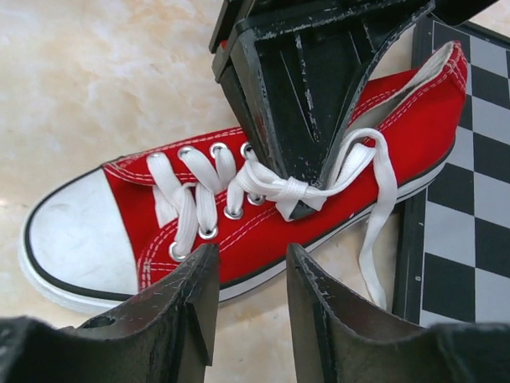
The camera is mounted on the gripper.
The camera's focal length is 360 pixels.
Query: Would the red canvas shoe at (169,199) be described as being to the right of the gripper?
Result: No
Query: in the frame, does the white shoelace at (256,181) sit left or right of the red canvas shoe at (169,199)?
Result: right
